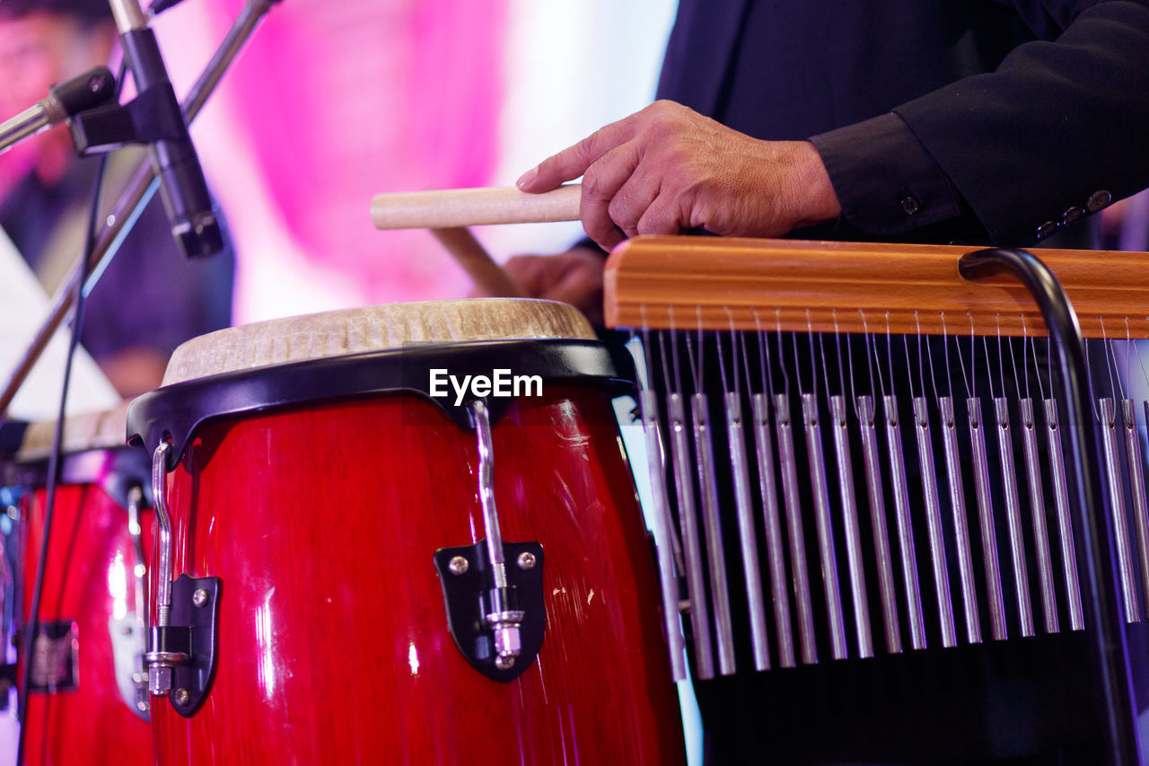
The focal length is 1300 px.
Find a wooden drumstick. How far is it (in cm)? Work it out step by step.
Position in the image: (472, 207)
Opposite edges: (372, 212), (578, 203)
Apparent size = sqrt((578 - 372)^2 + (212 - 203)^2) = 206 px
True size ≈ 14.3 cm
Depth = focal length * true size / apparent size = 1300 * 14.3 / 206 = 90.2 cm
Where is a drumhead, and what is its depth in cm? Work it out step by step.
Position in the image: (372, 332)
Opposite edges: (172, 356), (579, 312)
Apparent size = sqrt((579 - 172)^2 + (356 - 312)^2) = 409 px
True size ≈ 23.7 cm
Depth = focal length * true size / apparent size = 1300 * 23.7 / 409 = 75.3 cm
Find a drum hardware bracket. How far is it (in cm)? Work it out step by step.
Position in the image: (495, 605)
Opposite edges: (478, 541), (513, 680)
Apparent size = sqrt((513 - 478)^2 + (680 - 541)^2) = 143 px
True size ≈ 7.8 cm
Depth = focal length * true size / apparent size = 1300 * 7.8 / 143 = 70.9 cm
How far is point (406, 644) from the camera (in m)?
0.708
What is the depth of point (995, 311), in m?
0.737
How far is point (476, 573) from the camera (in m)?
0.718
